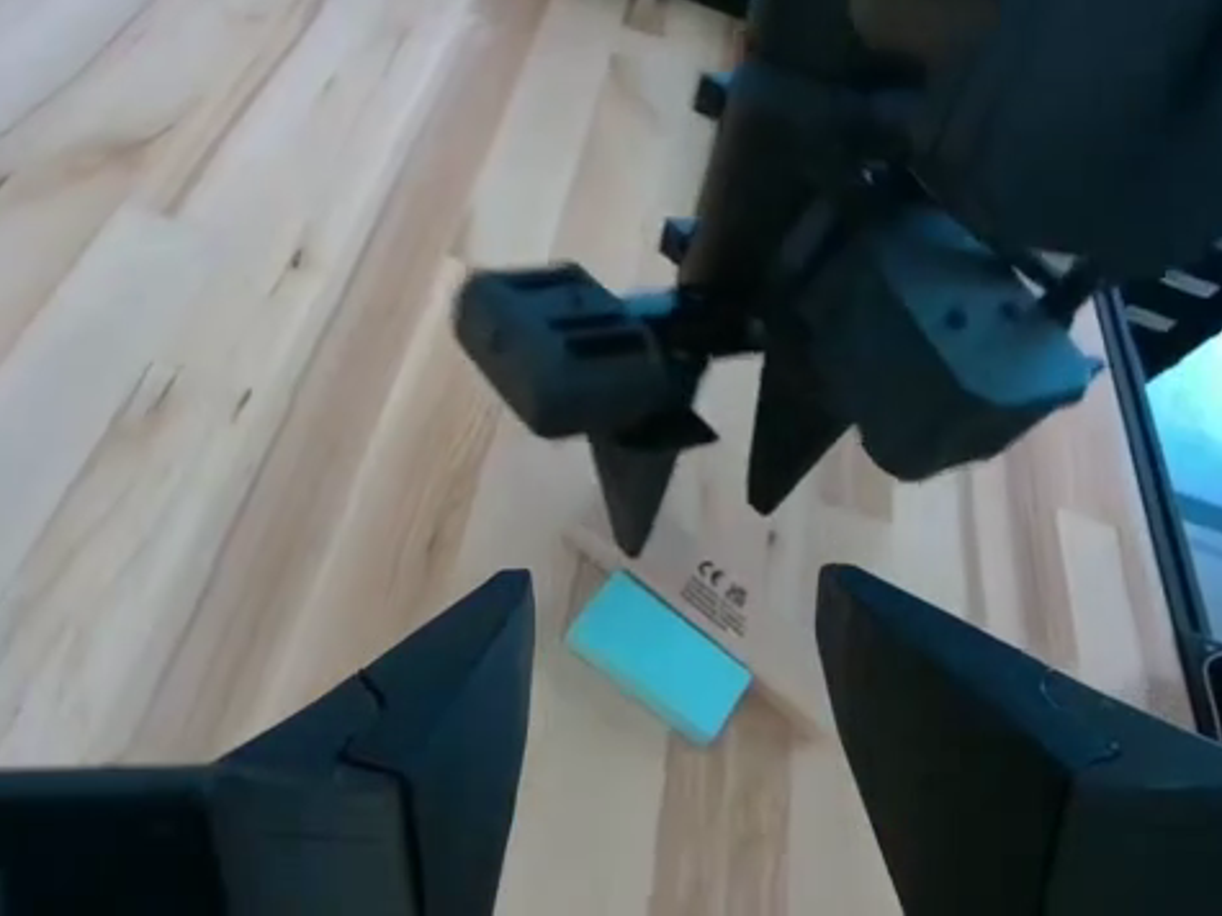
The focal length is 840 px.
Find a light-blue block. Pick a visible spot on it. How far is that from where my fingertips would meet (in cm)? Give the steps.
Where the fingertips would meet: at (674, 608), depth ≈ 11.0 cm
Light-blue block: at (631, 636), depth ≈ 29.4 cm
Forward = object depth - fingertip depth = 29.4 - 11.0 = 18.4 cm
Right of the fingertips ≈ 0.2 cm
Down from the fingertips ≈ 4.2 cm
Total distance = √(forward² + right² + down²) = √(18.4² + 0.2² + 4.2²) = 18.9 cm
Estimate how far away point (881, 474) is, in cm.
38.0
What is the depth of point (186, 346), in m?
0.321
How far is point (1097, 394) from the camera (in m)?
0.452
